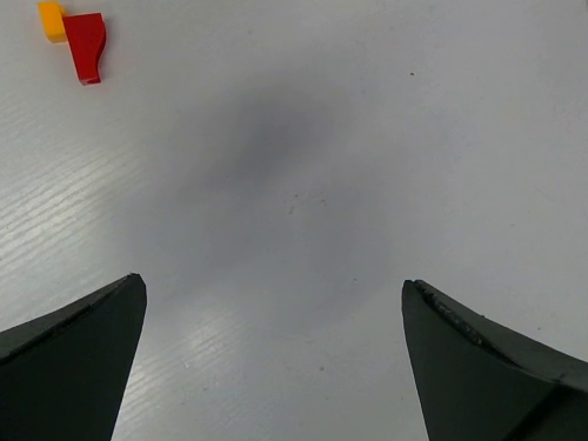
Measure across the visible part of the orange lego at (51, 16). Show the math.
Real span ≈ 2.0 cm
Edge pixels: (51, 0), (53, 42)
Span in the image = √((53 − 51)² + (42 − 0)²) = 42 px
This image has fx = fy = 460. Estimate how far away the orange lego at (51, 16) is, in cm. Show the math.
Distance from the camera = focal length × real span / span in the image = 460 × 2.0 / 42 = 21.9 cm
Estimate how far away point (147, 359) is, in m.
0.28
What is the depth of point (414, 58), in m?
0.30
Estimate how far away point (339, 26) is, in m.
0.29
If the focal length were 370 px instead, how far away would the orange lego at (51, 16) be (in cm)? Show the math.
Distance from the camera = focal length × real span / span in the image = 370 × 2.0 / 42 = 17.6 cm
